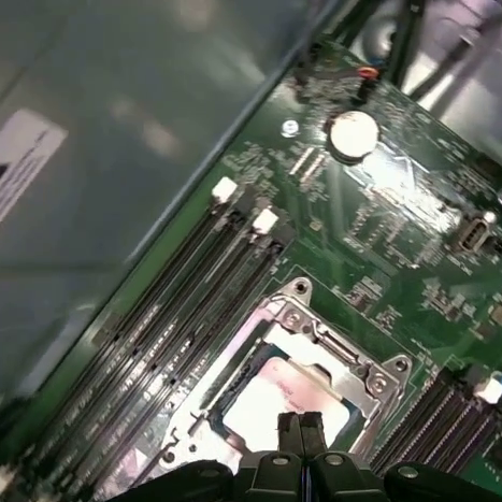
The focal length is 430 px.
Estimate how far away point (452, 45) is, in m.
0.206
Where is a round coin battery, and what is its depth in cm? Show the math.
Position in the image: (354, 133)
Edge pixels: (354, 111), (354, 162)
Size in the image = 162 - 111 = 51 px
Physical size: about 2.2 cm
Distance from the camera = focal length * physical size / size in the image = 430 * 2.2 / 51 = 18.5 cm
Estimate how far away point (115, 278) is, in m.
0.178
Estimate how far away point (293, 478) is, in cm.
10.1
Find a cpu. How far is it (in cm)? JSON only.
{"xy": [259, 396], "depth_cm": 18.0}
